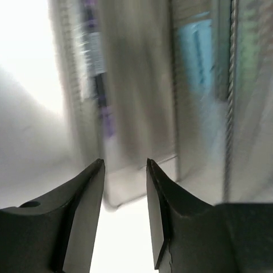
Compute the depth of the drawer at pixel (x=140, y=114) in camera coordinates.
22.3 centimeters
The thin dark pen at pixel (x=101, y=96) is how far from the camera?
19.9 centimeters
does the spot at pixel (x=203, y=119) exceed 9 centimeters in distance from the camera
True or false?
true
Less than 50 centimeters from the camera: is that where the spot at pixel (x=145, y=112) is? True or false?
true
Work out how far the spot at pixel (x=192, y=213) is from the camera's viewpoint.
4.0 centimeters
